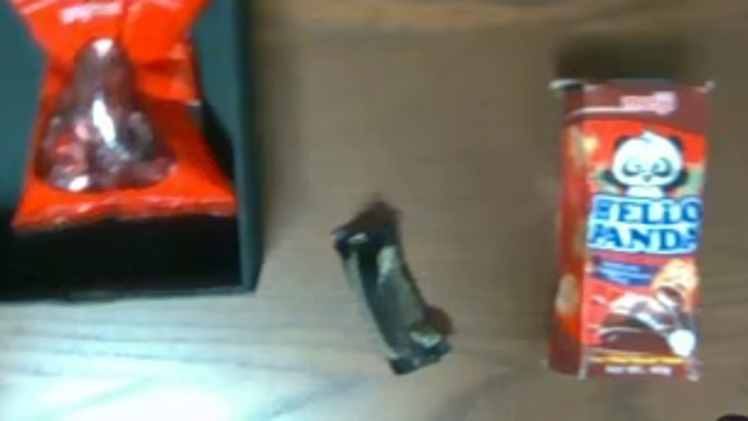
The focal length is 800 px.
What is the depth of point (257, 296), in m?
0.423
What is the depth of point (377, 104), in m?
0.417
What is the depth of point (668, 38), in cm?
41.6
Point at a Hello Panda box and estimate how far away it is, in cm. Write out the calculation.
Pixel: (636, 144)
Edges: (625, 374), (633, 81)
Size in the image = √((633 - 625)² + (374 - 81)²) = 293 px
Physical size ≈ 13.8 cm
Distance = focal length · physical size / size in the image = 800 · 13.8 / 293 = 37.7 cm
